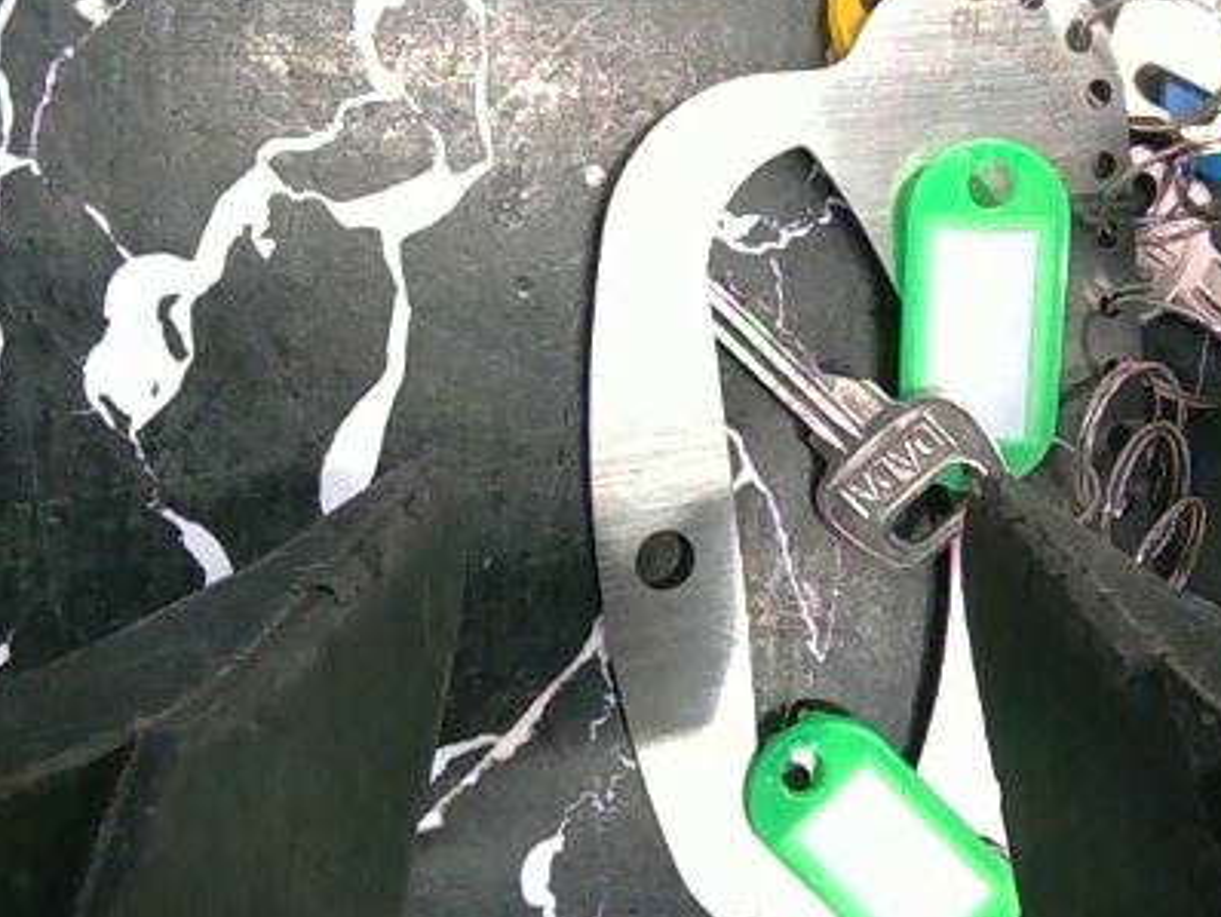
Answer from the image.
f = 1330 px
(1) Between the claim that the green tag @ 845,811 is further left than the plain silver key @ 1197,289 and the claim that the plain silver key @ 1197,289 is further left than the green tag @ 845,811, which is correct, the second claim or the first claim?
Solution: The first claim
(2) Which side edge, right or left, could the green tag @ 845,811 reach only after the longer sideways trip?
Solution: Left
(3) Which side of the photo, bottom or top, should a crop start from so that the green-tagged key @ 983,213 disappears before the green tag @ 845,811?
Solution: Top
